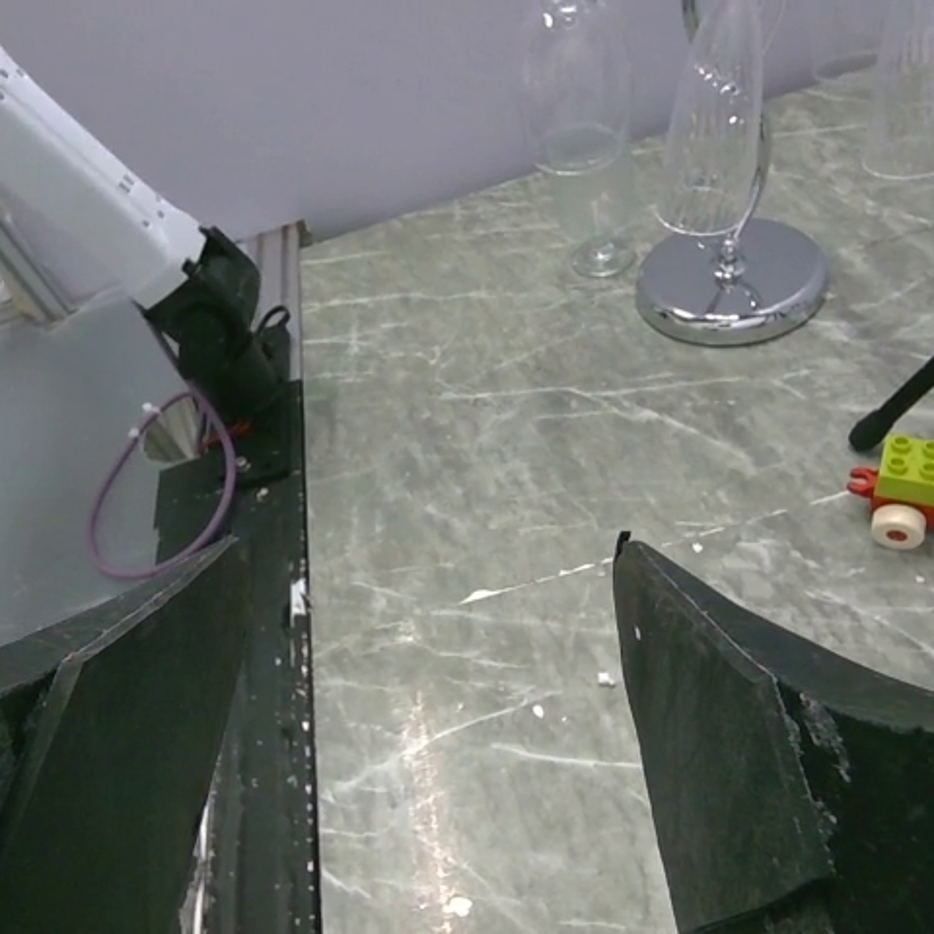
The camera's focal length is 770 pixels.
Is the fingertip distance to the colourful toy brick car shorter than 74 centimetres?
Yes.

